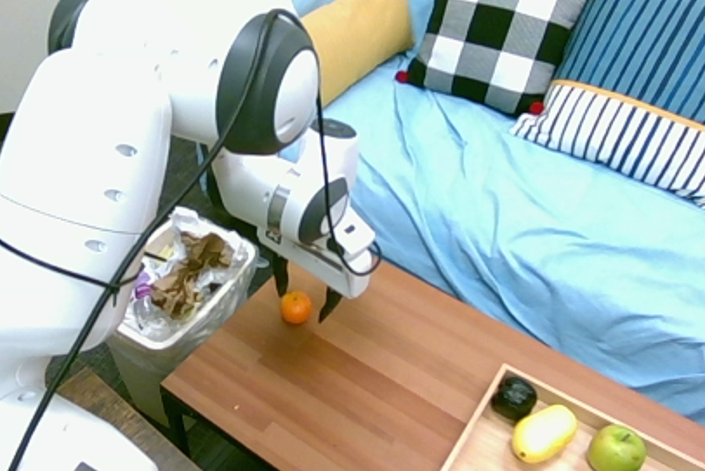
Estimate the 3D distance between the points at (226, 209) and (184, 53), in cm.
44.1
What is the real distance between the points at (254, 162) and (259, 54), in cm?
42.5
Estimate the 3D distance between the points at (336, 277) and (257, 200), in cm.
21.5
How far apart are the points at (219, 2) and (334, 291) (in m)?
0.622
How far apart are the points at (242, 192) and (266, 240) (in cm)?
22.7
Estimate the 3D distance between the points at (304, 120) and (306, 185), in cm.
36.5
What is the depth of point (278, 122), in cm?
49.9
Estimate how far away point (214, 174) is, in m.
0.892
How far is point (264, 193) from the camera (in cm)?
89.3
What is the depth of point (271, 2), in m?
0.590
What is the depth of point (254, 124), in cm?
49.8
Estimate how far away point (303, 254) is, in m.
1.077
